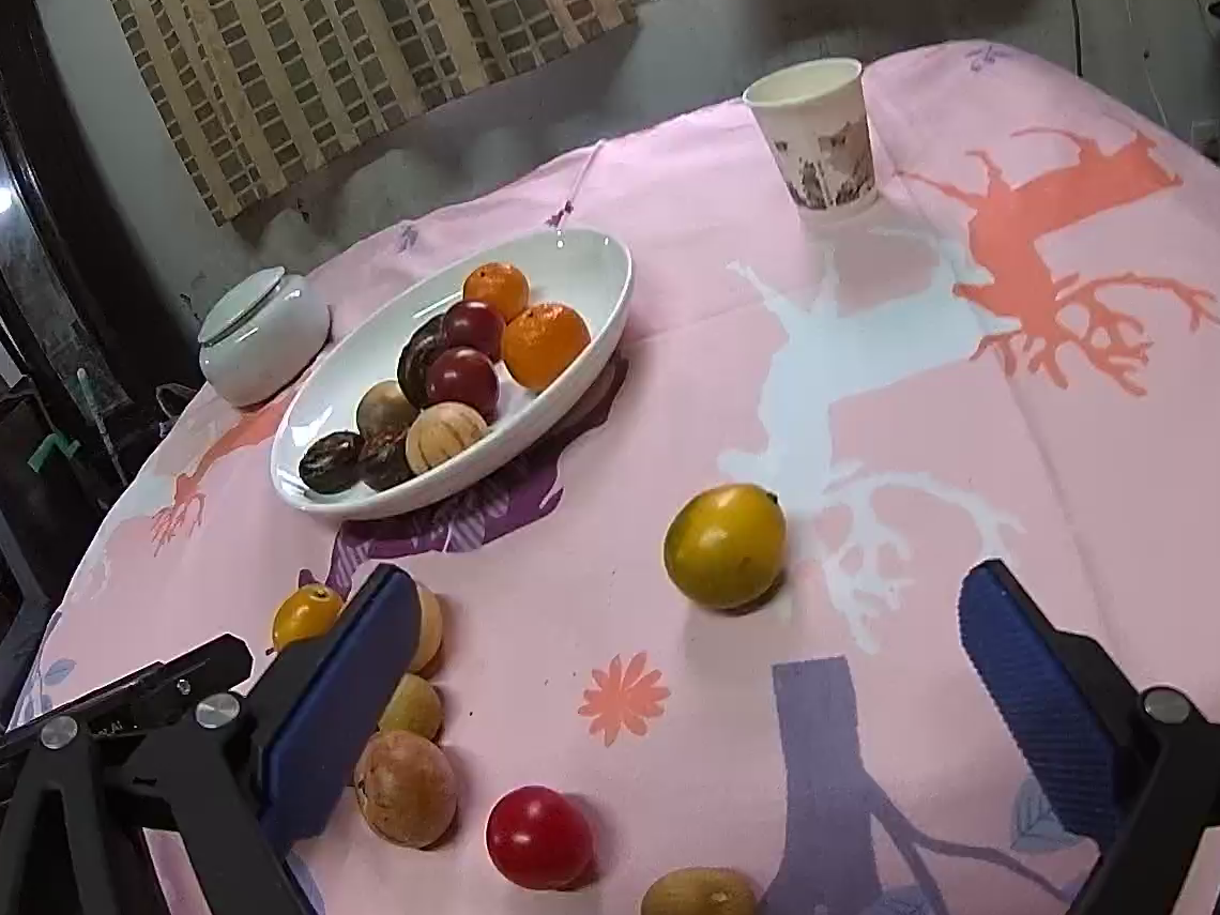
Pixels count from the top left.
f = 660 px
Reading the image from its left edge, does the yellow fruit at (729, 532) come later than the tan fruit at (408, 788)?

yes

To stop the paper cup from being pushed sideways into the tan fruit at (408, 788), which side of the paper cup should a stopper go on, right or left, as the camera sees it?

left

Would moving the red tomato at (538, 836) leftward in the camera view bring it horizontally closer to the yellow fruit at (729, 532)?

no

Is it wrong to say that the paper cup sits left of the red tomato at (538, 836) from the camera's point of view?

yes

